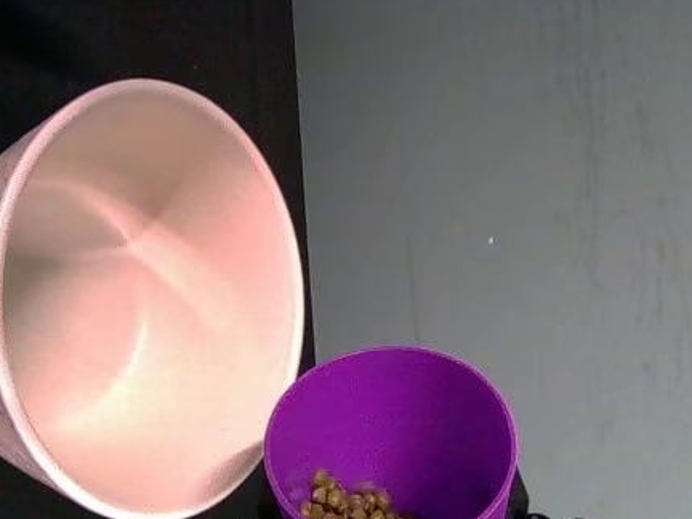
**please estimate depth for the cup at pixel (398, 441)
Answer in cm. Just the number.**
16.0

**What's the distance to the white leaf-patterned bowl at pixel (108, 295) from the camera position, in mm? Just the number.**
251

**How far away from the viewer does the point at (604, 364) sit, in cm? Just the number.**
60.2

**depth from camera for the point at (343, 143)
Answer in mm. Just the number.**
729

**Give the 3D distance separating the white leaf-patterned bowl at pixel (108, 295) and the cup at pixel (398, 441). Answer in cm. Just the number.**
14.4

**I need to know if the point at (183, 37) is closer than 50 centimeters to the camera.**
Yes.

